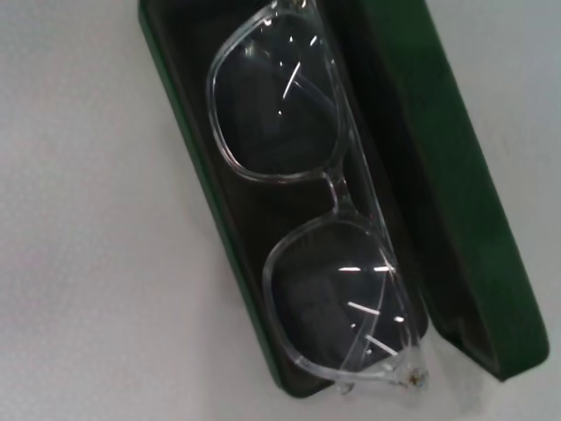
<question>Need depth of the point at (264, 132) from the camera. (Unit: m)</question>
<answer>I'd estimate 0.196 m.</answer>
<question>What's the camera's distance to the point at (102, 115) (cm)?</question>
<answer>The point at (102, 115) sits about 19.7 cm away.</answer>
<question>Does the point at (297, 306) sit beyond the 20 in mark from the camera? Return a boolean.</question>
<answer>False</answer>
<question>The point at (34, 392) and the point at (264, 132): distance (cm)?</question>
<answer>It's about 12.0 cm.</answer>
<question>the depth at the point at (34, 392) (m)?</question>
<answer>0.183 m from the camera.</answer>
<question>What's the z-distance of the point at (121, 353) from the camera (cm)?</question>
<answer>Looks like 19.2 cm.</answer>
